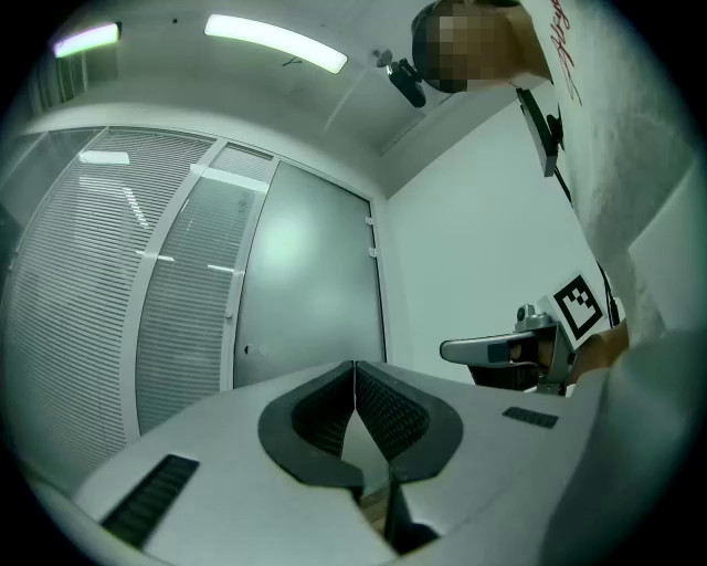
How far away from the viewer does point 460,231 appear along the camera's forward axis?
1025 millimetres

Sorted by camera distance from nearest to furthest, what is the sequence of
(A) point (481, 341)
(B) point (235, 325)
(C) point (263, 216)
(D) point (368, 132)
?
(A) point (481, 341) < (B) point (235, 325) < (C) point (263, 216) < (D) point (368, 132)

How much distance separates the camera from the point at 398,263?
4.545 feet

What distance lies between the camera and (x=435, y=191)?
1.233 meters

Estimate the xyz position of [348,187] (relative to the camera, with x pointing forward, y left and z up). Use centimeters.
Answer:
(135.6, 5.0, 83.1)

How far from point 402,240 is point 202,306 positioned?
4.777ft

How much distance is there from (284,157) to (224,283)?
1.048m

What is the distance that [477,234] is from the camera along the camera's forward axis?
922mm

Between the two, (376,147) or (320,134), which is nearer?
(320,134)

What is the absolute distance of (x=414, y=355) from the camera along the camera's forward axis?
1107mm

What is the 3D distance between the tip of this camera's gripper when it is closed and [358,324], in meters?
0.903

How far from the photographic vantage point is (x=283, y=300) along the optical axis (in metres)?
0.782

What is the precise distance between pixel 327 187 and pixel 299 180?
23.5cm

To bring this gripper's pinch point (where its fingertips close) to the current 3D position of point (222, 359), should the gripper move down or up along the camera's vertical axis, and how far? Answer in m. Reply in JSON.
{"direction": "down", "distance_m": 0.265}

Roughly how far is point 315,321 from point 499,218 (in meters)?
1.254

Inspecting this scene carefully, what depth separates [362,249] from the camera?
1223mm

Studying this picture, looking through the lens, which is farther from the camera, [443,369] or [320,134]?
[320,134]

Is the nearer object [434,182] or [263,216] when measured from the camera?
[263,216]

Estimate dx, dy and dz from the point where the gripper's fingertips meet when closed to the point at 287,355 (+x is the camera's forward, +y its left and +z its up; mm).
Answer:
(597, 316, -291)

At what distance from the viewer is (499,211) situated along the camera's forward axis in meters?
0.796

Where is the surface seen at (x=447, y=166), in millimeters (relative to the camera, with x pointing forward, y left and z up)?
(1163, -811, 998)

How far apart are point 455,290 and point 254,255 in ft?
3.926

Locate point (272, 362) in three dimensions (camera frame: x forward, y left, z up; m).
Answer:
(0.658, 0.365, -0.361)

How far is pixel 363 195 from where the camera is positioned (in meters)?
1.449

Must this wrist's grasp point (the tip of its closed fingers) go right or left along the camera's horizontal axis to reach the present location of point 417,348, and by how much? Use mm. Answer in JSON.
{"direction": "right", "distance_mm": 443}

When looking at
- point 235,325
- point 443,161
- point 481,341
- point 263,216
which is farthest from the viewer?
point 443,161

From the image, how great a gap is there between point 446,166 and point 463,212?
1.745ft
